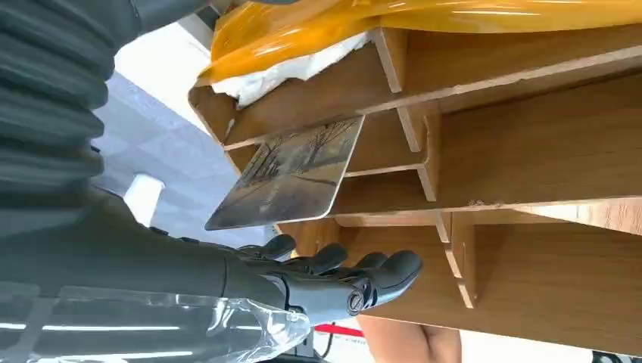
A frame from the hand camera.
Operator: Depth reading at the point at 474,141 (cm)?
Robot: Looks like 14.2 centimetres.
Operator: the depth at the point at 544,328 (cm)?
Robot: It's 15.6 centimetres away.
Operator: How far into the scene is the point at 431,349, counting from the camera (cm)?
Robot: The point at 431,349 sits about 59.5 centimetres away.
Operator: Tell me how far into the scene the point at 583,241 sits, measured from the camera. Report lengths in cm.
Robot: Approximately 16.4 centimetres.
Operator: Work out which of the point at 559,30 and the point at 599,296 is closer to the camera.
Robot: the point at 559,30
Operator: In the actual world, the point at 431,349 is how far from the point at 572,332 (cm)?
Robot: Looks like 51.0 centimetres.
